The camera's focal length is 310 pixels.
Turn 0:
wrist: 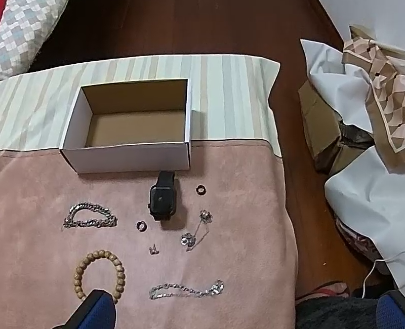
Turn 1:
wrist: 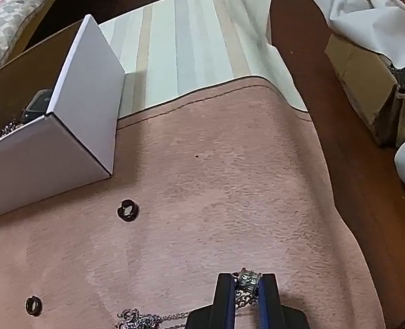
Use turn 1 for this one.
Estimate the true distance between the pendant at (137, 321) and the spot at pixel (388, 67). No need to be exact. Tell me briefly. It comes to 590mm.
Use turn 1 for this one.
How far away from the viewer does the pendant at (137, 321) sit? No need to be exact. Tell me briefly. The camera is 152mm from the pendant at (137, 321).
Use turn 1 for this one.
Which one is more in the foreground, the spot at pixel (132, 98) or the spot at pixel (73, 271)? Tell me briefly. That would be the spot at pixel (73, 271).
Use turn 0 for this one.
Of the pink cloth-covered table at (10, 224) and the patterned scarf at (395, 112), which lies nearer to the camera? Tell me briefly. The pink cloth-covered table is closer to the camera.
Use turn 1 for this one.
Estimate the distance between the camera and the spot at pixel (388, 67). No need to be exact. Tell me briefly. It's about 502mm away.
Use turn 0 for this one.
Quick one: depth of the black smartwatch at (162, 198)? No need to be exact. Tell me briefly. Its depth is about 386mm.
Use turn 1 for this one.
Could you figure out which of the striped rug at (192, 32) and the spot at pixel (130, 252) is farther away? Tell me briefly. The striped rug at (192, 32) is farther.
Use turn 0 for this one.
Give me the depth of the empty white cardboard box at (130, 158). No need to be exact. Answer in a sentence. The camera is 425mm from the empty white cardboard box at (130, 158).
